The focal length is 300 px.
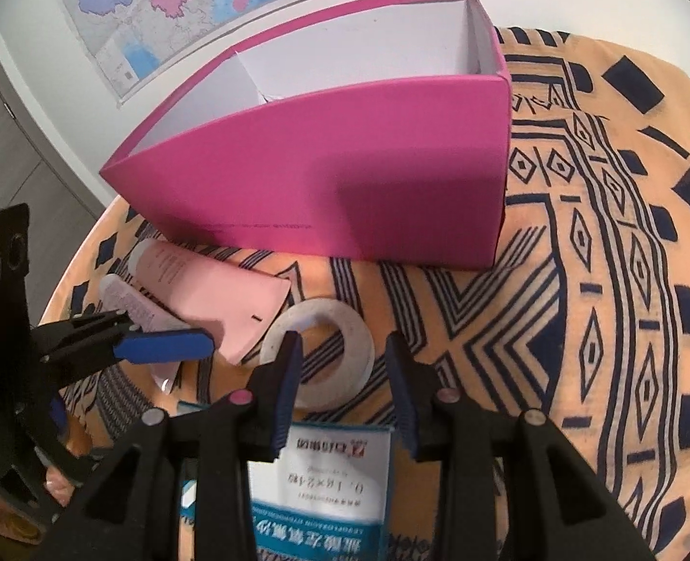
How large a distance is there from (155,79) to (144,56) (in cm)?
6.2

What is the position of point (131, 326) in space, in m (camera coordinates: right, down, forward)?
(-0.122, 0.028, 0.138)

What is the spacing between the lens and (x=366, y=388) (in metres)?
0.135

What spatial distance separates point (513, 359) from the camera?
0.117 meters

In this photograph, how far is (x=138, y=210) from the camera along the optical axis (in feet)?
0.724

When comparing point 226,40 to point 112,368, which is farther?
point 226,40

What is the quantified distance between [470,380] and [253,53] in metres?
0.399

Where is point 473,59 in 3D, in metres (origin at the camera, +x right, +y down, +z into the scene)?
(0.132, -0.222, 0.219)

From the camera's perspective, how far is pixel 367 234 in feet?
0.487

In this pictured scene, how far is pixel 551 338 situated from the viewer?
0.374ft

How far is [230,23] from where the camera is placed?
289 mm

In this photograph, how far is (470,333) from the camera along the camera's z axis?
0.131 m

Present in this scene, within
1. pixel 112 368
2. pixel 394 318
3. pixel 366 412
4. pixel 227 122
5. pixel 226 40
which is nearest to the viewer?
pixel 227 122

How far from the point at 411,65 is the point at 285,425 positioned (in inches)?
13.12

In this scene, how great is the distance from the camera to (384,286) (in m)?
0.159

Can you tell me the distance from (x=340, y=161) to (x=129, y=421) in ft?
0.745

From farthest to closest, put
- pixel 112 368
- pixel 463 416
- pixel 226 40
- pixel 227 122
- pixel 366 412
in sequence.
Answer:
pixel 226 40 → pixel 112 368 → pixel 366 412 → pixel 227 122 → pixel 463 416

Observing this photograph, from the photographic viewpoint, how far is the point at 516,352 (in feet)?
0.387

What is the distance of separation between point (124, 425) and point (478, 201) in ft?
0.880

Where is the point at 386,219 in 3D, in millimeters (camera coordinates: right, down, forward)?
(19, -28, 133)

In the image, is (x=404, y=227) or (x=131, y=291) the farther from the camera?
(x=131, y=291)

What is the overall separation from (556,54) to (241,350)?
0.375 m

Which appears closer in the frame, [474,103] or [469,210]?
[474,103]
